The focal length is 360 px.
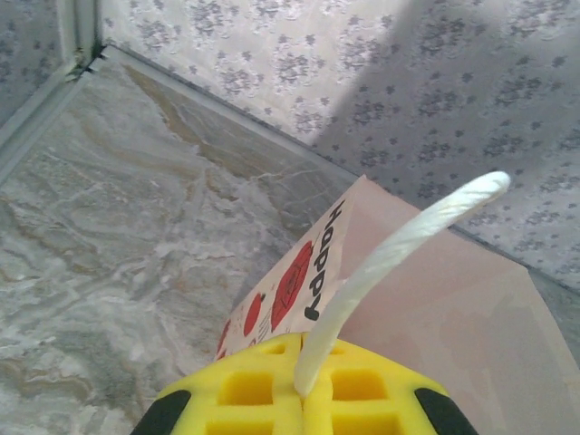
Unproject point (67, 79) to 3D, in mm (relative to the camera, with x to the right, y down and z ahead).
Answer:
(-299, -183, 463)

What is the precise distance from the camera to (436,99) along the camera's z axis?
1.443 feet

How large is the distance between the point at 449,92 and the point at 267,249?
29.2 centimetres

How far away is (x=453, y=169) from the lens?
0.530m

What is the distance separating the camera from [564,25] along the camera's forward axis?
0.345 metres

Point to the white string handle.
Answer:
(399,240)

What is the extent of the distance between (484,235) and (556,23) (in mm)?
384

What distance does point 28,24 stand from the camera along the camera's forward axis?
1.235ft

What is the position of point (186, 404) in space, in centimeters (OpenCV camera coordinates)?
(-1.8, 3.1, 5.9)

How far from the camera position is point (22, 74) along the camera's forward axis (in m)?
0.402

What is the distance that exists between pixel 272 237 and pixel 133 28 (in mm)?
322

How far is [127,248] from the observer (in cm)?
37.0

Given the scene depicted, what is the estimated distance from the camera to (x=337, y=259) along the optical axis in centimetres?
14.7

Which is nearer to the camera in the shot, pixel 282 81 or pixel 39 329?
pixel 39 329

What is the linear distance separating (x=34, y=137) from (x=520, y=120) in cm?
56.3

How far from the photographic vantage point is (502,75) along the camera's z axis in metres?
0.397

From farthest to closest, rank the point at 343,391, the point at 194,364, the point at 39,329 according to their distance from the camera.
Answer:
1. the point at 194,364
2. the point at 39,329
3. the point at 343,391

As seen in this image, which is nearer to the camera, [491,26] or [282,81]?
[491,26]
